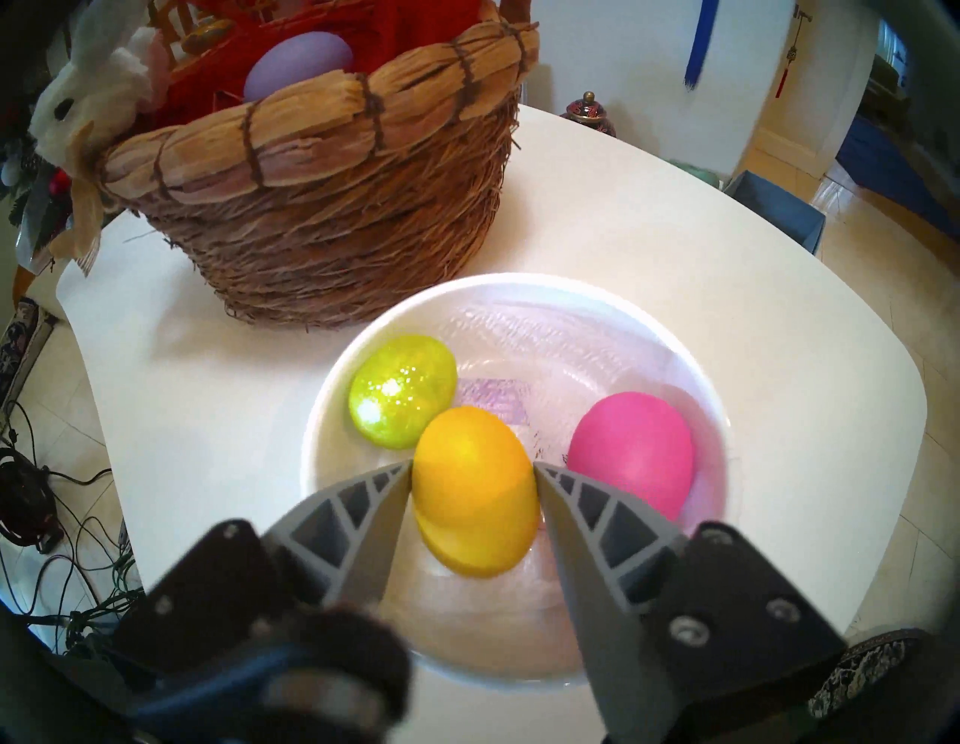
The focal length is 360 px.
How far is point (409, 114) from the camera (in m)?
0.11
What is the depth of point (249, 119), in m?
0.10
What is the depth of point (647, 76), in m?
1.01
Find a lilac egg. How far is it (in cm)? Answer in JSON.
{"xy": [299, 62], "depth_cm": 12.8}
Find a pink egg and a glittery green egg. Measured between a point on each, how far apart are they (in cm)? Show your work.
Pink egg: pixel (630, 455), depth ≈ 10.9 cm
Glittery green egg: pixel (402, 398), depth ≈ 12.2 cm
Difference across the image ≈ 7.4 cm
Depth difference = 12.2 − 10.9 = 1.3 cm
Straight-line distance = √(difference across the image² + depth difference²) = √(7.4² + 1.3²) = 7.5 cm
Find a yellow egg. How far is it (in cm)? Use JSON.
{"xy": [476, 488], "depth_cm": 10.5}
